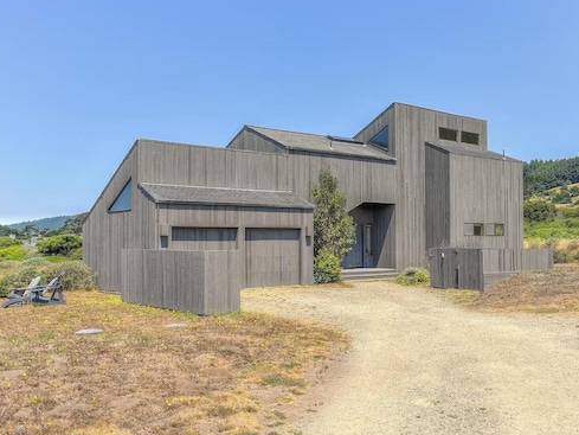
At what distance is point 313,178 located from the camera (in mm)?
22146

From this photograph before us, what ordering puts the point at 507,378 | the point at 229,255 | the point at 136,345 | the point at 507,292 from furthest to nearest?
the point at 507,292 → the point at 229,255 → the point at 136,345 → the point at 507,378

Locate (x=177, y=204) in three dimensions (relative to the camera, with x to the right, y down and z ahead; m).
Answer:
(-3.98, -0.46, 16.89)

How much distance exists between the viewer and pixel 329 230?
838 inches

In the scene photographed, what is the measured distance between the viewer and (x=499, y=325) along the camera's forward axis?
1069 centimetres

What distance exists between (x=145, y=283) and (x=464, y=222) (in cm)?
1668

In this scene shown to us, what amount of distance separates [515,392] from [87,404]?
5191mm

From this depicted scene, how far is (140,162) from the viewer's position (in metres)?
17.7

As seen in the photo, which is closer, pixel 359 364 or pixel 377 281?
pixel 359 364

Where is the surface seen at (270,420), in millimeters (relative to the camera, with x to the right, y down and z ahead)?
(-208, 2202, 5208)

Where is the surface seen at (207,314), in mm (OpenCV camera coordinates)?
(-2001, 2373, 11688)

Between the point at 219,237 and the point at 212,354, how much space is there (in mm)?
10829

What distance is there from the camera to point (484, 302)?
14.1m

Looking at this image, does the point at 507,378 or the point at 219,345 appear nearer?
the point at 507,378

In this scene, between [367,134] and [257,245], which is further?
[367,134]

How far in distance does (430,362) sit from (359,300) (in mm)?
7979

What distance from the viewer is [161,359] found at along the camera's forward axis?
24.5 feet

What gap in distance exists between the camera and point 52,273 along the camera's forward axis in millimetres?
17417

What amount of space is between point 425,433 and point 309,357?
3286mm

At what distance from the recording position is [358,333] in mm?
10075

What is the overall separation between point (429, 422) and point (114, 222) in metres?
16.3

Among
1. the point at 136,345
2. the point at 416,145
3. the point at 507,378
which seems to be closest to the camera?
the point at 507,378

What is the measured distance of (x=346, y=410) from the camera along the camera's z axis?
5496 millimetres
